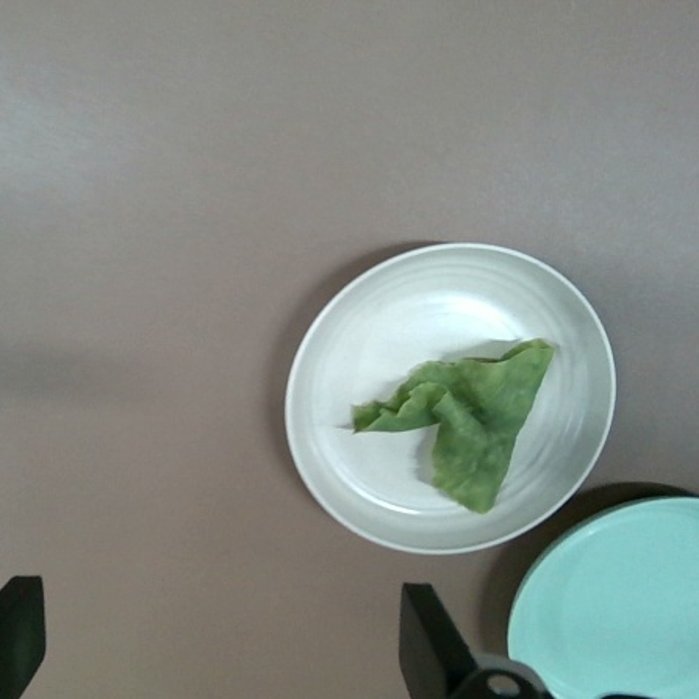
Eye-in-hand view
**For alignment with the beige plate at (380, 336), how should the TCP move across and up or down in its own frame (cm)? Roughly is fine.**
right: 8, then up: 7

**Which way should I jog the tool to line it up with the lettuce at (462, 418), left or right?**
right

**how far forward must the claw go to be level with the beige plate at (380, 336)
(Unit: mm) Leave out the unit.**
217

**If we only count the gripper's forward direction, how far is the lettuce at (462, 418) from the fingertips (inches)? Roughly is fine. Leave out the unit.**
8

